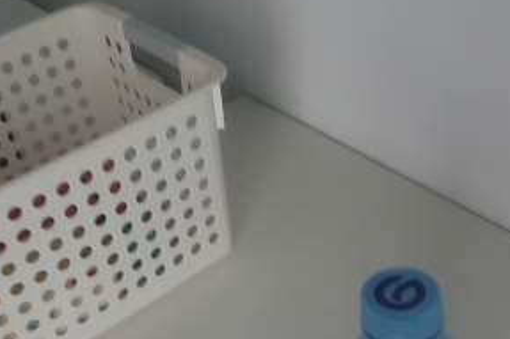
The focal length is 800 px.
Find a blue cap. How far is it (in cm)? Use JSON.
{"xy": [402, 302], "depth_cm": 30.4}
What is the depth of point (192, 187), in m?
0.52
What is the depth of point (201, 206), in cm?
53.8
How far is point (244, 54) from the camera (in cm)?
76.5
